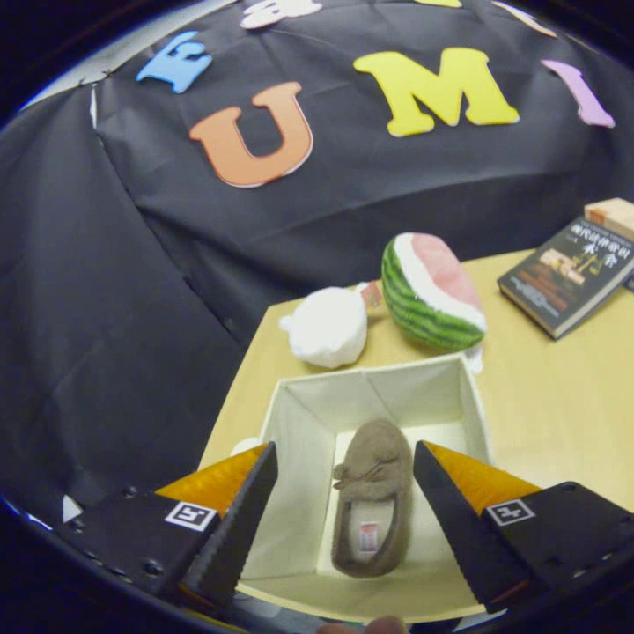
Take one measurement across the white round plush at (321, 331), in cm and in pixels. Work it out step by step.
Real span ~ 14.3 cm
Edges: (290, 344), (366, 314)
Span in the image = sqrt((366 - 290)**2 + (344 - 314)**2) = 82 px
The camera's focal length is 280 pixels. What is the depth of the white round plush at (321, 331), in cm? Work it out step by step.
Depth = focal length * real span / span in the image = 280 * 14.3 / 82 = 48.8 cm
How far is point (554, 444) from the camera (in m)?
0.250
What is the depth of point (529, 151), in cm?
47.5
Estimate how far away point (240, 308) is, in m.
0.900
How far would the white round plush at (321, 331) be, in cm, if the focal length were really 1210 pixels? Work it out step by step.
Depth = focal length * real span / span in the image = 1210 * 14.3 / 82 = 211.0 cm
